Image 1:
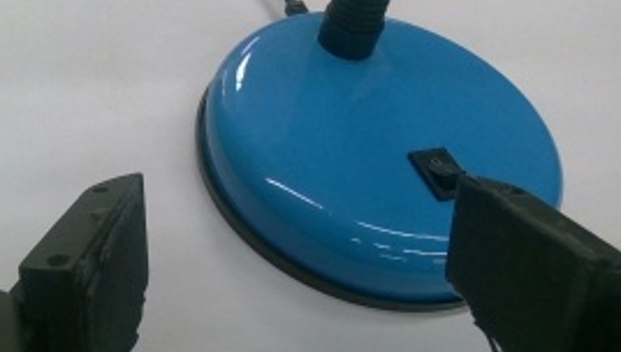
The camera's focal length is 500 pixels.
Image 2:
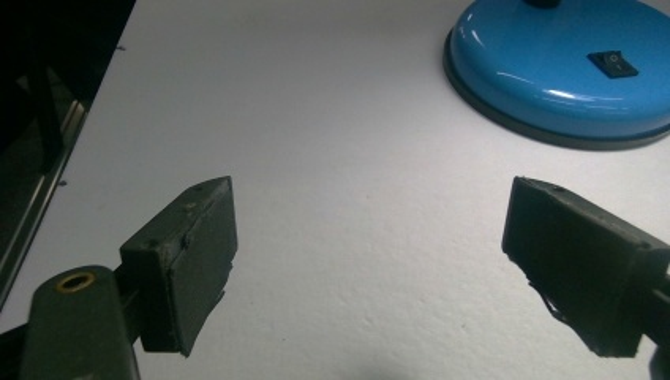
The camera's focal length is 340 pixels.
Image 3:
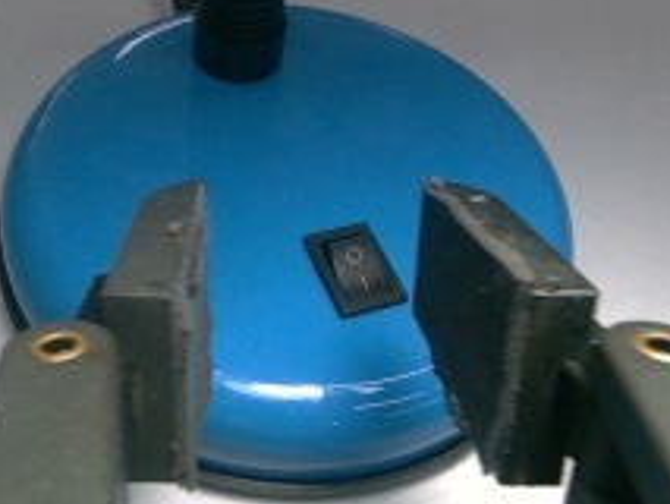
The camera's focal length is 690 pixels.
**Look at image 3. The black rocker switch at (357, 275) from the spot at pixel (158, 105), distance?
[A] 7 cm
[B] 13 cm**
A

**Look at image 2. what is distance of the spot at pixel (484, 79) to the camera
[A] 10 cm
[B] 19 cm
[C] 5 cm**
B

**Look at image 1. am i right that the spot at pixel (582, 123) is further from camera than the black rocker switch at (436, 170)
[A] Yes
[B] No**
A

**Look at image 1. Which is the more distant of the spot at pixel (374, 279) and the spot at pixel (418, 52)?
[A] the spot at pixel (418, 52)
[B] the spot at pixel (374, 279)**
A

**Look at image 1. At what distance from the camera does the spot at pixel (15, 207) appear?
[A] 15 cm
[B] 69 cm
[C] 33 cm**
A

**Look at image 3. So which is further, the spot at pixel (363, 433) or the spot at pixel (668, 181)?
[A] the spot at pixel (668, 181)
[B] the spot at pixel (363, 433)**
A

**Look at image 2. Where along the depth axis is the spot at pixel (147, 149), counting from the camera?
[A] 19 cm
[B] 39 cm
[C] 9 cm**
A

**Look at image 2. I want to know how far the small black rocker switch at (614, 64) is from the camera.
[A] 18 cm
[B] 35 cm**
A

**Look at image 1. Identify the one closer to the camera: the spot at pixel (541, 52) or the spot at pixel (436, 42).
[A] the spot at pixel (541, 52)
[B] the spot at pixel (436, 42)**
B

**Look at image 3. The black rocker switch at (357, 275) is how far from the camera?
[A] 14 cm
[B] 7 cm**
A

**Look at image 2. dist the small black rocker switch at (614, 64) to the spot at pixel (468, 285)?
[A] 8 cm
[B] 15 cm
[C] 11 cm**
B

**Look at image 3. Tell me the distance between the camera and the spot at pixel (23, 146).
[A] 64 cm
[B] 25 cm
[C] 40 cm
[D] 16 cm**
D

